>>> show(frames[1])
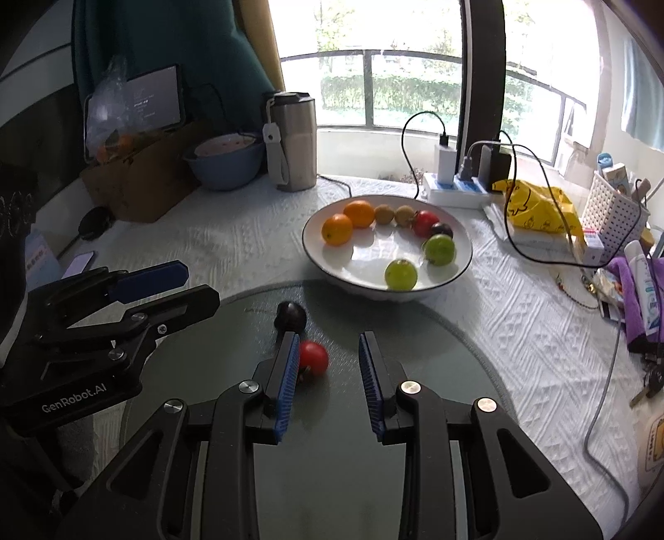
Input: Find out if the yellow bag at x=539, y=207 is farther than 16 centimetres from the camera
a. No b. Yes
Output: b. Yes
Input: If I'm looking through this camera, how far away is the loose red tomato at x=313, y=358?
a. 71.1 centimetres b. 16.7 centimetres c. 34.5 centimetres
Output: b. 16.7 centimetres
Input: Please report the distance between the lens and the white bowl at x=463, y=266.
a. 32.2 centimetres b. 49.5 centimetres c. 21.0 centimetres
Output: c. 21.0 centimetres
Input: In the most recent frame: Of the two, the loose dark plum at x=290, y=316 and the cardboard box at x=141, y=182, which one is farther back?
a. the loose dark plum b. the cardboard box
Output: b. the cardboard box
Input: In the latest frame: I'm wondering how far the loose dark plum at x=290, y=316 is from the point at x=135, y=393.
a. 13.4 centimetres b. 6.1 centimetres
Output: a. 13.4 centimetres
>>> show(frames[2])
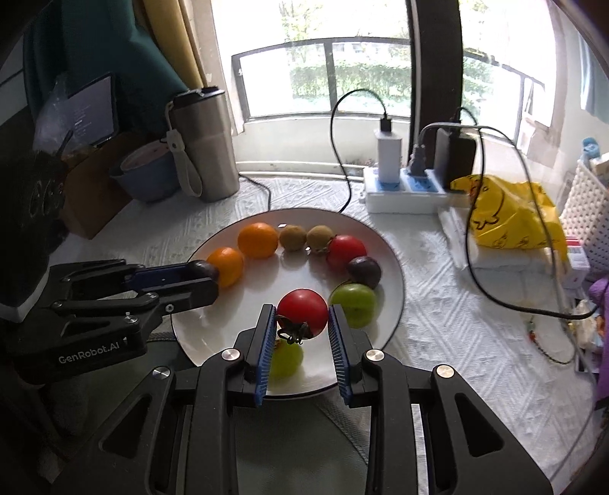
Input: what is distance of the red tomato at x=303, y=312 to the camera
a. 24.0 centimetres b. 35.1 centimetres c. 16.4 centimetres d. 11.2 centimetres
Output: d. 11.2 centimetres
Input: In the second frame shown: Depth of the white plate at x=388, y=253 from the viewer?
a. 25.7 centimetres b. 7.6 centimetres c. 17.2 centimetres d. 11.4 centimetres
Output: c. 17.2 centimetres
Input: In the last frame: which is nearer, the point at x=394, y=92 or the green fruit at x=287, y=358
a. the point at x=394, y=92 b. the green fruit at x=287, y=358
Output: b. the green fruit at x=287, y=358
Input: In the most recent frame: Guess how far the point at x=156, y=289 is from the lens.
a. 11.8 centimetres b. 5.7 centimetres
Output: a. 11.8 centimetres
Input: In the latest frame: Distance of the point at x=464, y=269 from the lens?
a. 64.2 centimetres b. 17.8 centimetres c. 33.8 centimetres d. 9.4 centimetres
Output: b. 17.8 centimetres
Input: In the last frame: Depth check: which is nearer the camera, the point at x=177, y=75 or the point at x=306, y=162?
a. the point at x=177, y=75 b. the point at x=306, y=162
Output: a. the point at x=177, y=75
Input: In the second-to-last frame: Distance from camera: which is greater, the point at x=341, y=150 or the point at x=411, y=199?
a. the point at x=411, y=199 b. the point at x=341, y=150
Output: b. the point at x=341, y=150
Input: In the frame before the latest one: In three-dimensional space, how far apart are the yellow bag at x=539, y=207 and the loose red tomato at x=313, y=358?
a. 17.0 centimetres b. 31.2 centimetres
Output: b. 31.2 centimetres
